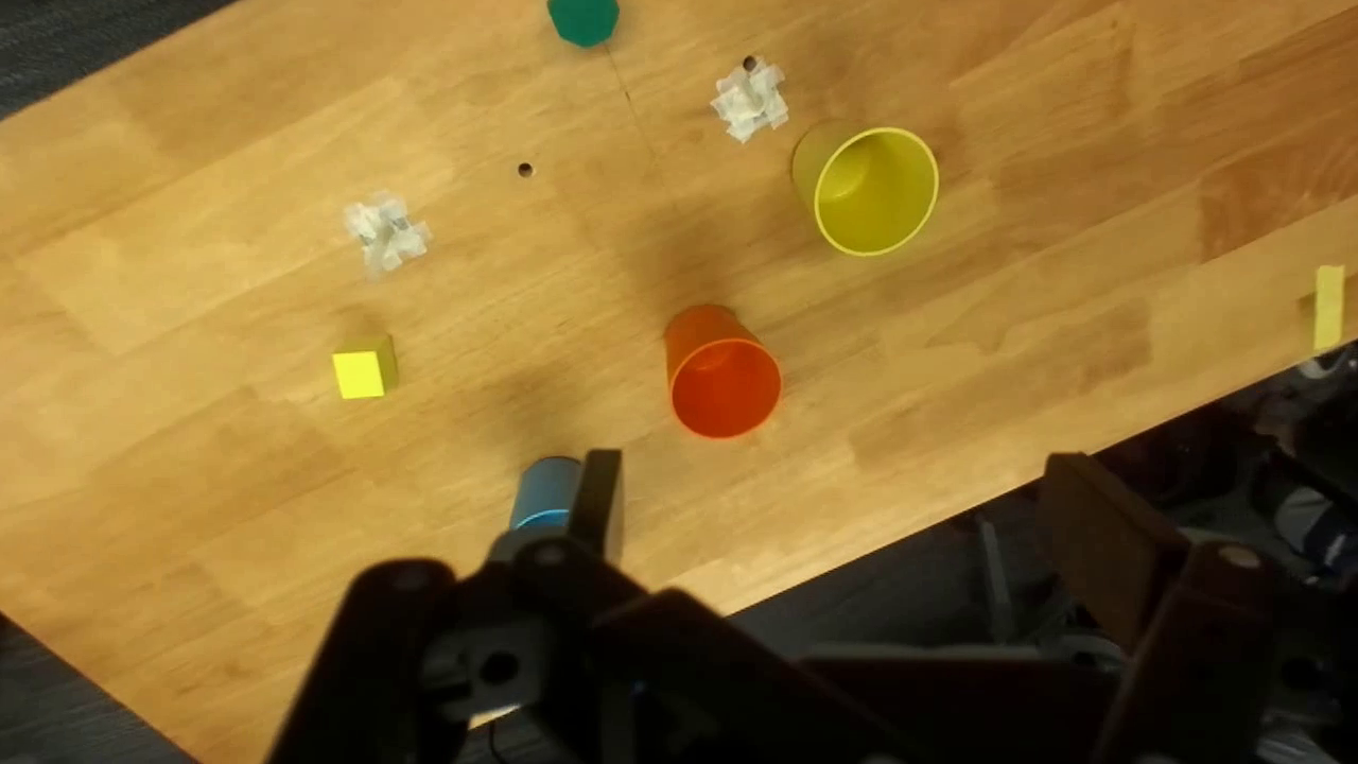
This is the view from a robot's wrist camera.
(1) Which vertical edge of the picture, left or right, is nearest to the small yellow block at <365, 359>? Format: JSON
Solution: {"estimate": "left"}
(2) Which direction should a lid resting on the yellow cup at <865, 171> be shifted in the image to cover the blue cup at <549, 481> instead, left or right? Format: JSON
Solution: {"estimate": "left"}
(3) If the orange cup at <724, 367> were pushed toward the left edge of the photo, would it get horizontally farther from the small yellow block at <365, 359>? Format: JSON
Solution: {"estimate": "no"}
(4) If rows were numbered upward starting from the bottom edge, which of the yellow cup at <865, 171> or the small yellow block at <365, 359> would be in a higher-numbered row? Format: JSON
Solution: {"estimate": "the yellow cup"}
